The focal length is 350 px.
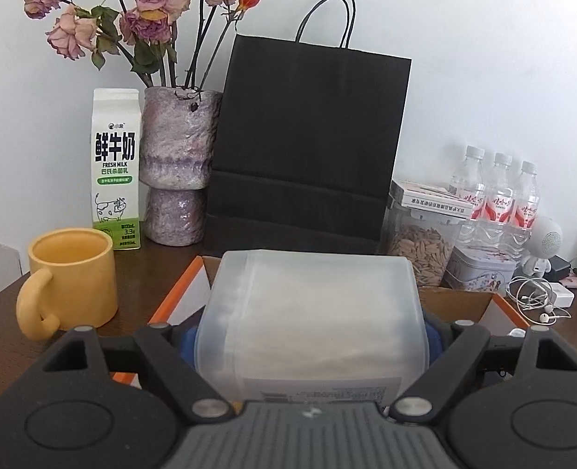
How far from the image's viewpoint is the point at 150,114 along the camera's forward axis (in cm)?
44.9

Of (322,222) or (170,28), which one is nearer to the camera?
(170,28)

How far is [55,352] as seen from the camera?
7.7cm

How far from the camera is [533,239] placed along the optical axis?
537 mm

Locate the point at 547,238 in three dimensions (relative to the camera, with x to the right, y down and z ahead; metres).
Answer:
(0.482, 0.012, 0.517)

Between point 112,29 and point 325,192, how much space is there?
41.0 centimetres

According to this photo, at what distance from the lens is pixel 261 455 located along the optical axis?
0.05 meters

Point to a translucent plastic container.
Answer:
(313, 311)

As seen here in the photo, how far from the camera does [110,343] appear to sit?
8.9 cm

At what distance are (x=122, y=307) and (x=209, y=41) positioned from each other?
1.422 ft

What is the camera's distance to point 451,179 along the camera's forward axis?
22.14 inches

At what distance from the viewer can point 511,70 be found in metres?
0.49

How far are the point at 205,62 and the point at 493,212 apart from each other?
553mm

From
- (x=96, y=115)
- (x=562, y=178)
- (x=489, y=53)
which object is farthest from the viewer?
(x=562, y=178)

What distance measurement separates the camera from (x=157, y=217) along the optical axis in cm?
51.2

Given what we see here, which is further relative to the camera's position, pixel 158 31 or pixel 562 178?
pixel 562 178

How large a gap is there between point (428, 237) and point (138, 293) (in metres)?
0.40

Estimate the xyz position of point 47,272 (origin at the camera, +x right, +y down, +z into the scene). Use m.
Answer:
(-0.217, 0.036, 0.255)
